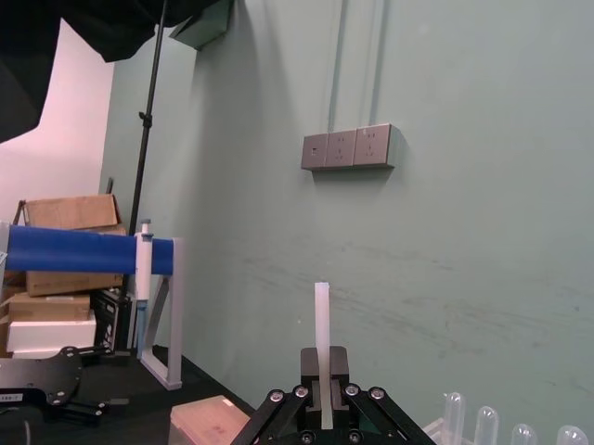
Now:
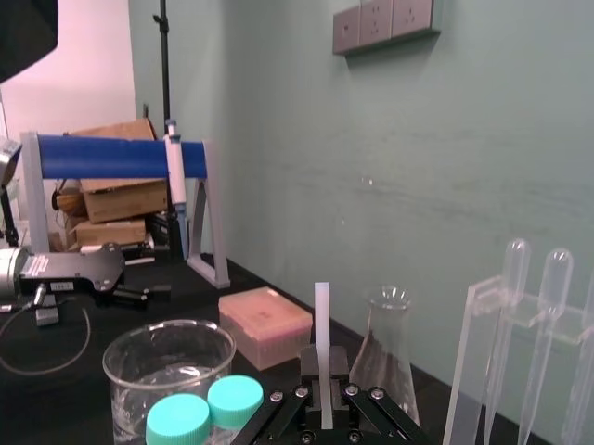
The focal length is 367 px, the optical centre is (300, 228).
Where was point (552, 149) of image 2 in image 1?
[485, 279]
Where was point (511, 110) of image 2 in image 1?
[452, 241]
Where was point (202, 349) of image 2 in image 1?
out of view
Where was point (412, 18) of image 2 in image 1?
[371, 153]
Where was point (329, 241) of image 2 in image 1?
[283, 340]
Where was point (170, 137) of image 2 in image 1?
[142, 235]
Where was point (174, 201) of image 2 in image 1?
[137, 298]
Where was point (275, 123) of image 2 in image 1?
[241, 219]
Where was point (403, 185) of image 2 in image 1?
[357, 294]
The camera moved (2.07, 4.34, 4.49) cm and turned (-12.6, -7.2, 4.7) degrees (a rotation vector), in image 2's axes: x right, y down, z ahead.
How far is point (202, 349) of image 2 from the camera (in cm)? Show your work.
In image 1: out of view, so can't triangulate
Depth ~ 31.6 cm
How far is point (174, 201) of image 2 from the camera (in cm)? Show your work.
In image 1: (137, 298)
Lens distortion: small
Corrected for the turn = (137, 298) rotated by (12.6, 7.2, -4.7) degrees = (195, 226)
Disparity in y = 226 - 201 = 25 px
Pixels from centre = 226 - 228 = -2 px
Depth = (focal length * move down - pixels from centre * move ahead) / disparity = (367 * 4.34 - (-2) * 4.49) / 25 = (1592.78 - (-8.98)) / 25 = 1601.76 / 25 = 64.1 cm
